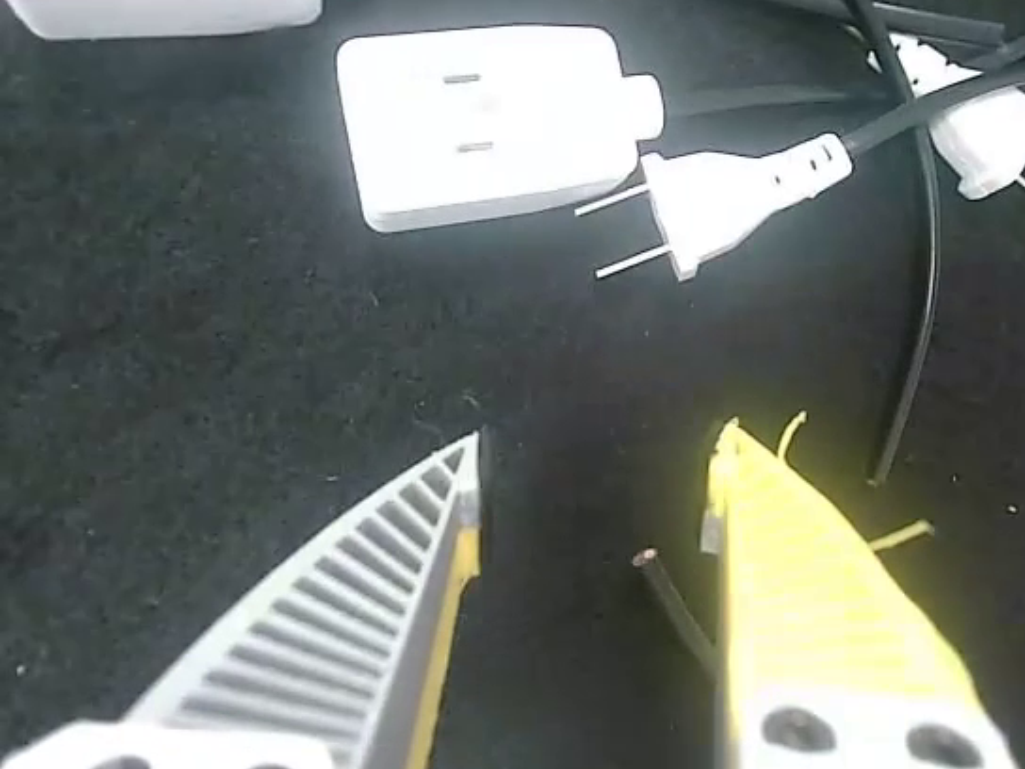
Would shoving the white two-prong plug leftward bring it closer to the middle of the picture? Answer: Yes
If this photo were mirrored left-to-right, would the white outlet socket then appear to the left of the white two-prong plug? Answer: No
